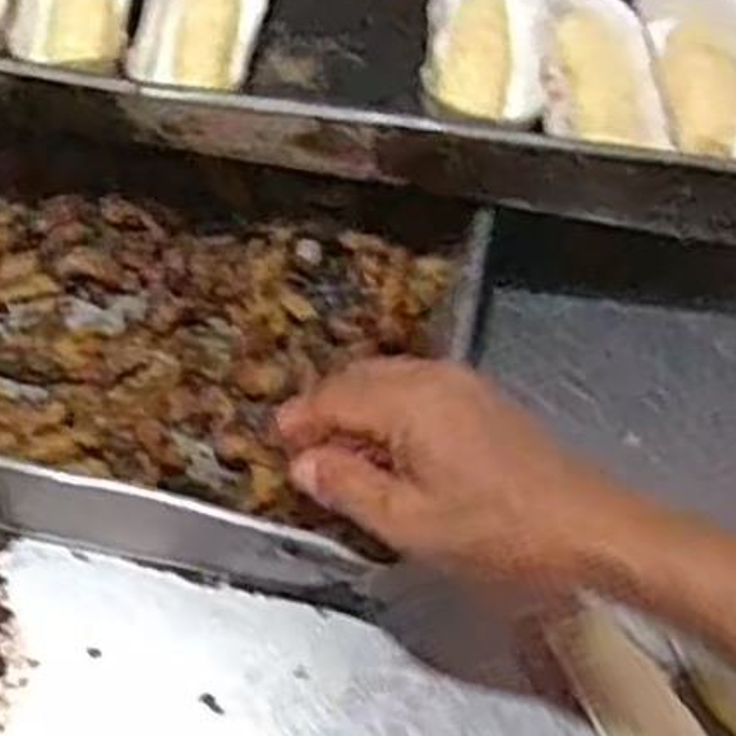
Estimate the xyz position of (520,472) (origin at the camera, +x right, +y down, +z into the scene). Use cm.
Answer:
(5.2, 3.7, 43.2)

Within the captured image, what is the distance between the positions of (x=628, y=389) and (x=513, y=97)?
16.9 cm

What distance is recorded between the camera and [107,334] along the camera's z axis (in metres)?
0.620

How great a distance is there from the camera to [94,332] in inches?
24.36

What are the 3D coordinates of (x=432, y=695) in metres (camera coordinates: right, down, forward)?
(0.027, 0.149, 0.542)

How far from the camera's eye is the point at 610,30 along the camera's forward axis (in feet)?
2.188

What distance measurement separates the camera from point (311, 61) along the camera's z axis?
2.097 feet

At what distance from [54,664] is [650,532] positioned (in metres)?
0.276

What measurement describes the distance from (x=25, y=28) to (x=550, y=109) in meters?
0.288

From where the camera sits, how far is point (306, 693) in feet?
1.757

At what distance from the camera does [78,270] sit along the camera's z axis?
0.629 metres

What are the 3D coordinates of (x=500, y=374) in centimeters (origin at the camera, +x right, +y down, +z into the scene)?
(6.9, 0.3, 65.7)

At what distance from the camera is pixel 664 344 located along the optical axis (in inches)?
26.50

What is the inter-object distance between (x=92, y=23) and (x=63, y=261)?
0.132m

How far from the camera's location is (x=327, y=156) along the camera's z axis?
0.595 m

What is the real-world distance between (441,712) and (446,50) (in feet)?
1.184

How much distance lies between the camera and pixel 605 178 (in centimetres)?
60.7

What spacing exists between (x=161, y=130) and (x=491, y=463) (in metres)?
0.273
